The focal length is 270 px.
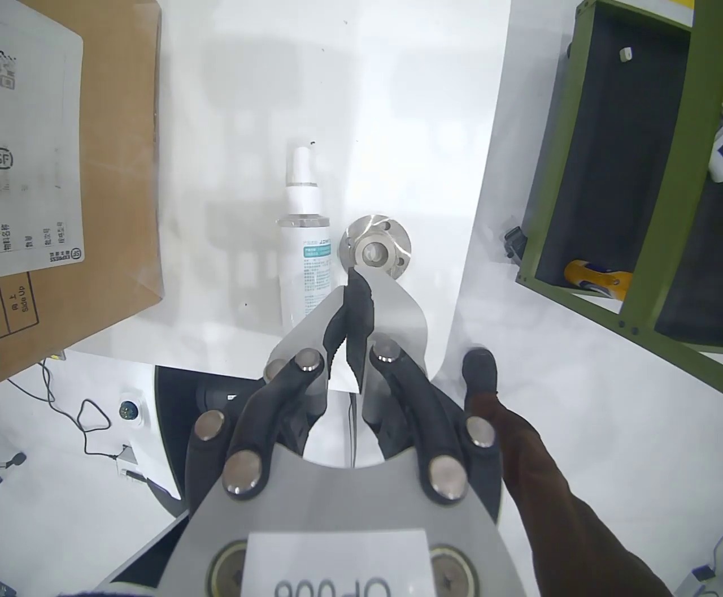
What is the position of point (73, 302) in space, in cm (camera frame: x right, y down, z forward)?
(-16.8, 0.7, 15.9)

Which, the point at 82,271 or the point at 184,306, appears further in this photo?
the point at 184,306

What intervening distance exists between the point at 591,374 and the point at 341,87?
120.7 centimetres

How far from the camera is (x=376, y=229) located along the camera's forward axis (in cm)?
21.1

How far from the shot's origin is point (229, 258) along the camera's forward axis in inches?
9.05

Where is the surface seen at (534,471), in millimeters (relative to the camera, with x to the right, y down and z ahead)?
(401, 388, 545)

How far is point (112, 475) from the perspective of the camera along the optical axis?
47.96 inches

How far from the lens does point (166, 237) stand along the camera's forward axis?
230 mm

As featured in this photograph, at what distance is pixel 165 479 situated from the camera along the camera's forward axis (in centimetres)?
72.7

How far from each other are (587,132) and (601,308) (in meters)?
0.437

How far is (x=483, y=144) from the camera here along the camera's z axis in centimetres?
18.7

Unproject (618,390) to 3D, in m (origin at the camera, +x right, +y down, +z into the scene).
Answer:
(0.994, 0.365, 0.905)

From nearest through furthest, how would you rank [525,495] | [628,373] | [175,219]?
1. [175,219]
2. [525,495]
3. [628,373]

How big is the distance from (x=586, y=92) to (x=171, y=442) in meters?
1.300

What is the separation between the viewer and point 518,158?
71.3 cm

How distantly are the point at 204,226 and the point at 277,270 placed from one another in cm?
7.0

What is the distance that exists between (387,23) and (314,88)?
0.064 metres

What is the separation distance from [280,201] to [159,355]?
0.199m

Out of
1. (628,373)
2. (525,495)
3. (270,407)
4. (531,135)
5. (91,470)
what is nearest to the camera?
(270,407)

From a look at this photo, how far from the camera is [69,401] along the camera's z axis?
3.605 feet

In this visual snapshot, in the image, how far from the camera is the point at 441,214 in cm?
20.4

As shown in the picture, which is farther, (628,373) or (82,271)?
(628,373)

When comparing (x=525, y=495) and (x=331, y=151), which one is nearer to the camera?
(x=331, y=151)
